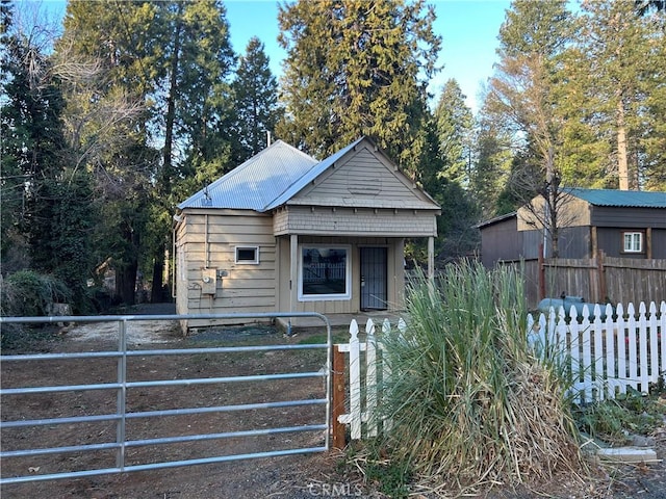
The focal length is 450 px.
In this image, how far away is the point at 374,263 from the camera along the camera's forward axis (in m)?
13.0

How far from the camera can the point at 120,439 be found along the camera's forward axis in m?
3.02

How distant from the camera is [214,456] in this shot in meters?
3.42

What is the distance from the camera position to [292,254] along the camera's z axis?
10.5m

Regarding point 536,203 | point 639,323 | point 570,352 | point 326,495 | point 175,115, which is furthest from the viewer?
point 175,115

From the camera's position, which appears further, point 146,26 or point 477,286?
point 146,26

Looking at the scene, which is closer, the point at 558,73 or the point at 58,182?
the point at 58,182

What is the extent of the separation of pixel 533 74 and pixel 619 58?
5534 millimetres

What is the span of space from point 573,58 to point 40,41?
26.0 meters

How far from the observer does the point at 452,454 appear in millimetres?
2963

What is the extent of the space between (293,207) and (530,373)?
7.96 meters

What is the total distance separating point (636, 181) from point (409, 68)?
1591 centimetres

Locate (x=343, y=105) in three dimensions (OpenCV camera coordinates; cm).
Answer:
(57, -751, 2353)

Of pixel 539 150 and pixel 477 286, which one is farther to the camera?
pixel 539 150

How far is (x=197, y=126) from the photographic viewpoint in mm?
24531

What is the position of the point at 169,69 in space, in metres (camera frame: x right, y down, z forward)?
(-8.83, -9.73, 24.34)

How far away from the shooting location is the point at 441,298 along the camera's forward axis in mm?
3463

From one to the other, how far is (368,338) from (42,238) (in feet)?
47.3

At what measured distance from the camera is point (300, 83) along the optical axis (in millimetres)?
24500

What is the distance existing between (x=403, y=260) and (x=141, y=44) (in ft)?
62.6

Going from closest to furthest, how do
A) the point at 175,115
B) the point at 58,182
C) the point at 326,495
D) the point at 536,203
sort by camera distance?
1. the point at 326,495
2. the point at 58,182
3. the point at 536,203
4. the point at 175,115

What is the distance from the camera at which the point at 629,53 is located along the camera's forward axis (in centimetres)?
2380

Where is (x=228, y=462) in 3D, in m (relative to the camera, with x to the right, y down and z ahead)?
(-0.79, 1.60, 3.40)
